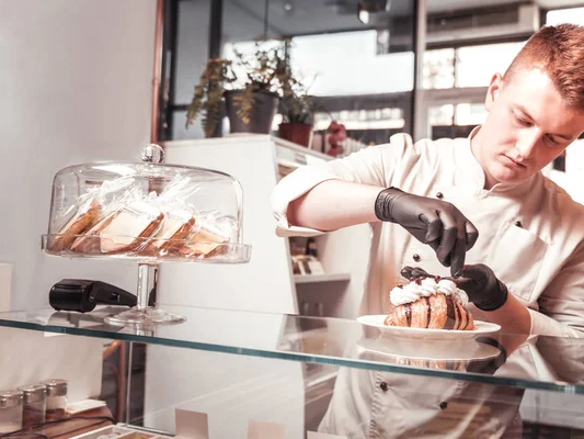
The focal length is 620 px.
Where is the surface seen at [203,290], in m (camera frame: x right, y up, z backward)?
(-0.43, -0.34, -2.98)

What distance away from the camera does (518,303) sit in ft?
4.19

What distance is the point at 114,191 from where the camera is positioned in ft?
4.00

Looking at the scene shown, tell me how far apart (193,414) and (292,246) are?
2.41 m

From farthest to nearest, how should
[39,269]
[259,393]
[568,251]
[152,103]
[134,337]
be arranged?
[152,103]
[39,269]
[568,251]
[259,393]
[134,337]

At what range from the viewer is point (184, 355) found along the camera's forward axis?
4.74 ft

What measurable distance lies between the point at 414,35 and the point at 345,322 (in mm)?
3482

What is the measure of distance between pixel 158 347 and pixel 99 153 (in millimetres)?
1682

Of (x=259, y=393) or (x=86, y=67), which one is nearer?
(x=259, y=393)

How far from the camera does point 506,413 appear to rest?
0.96 metres

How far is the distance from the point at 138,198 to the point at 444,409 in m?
0.67

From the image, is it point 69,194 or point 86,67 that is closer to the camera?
point 69,194

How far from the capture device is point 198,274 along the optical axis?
299 cm

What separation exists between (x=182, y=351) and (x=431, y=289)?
2.21 ft

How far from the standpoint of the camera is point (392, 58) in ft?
13.6

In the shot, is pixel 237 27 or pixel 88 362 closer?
pixel 88 362

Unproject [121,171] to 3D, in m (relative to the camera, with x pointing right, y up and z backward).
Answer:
(-0.35, 0.10, -1.26)

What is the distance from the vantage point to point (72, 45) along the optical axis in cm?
275

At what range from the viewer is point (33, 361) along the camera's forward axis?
127 centimetres

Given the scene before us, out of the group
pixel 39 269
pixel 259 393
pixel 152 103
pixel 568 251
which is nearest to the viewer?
pixel 259 393

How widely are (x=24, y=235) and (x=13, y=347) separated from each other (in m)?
1.41

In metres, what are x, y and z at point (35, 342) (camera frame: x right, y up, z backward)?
(-0.52, -0.25, -1.27)

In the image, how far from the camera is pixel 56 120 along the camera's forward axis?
2664 millimetres
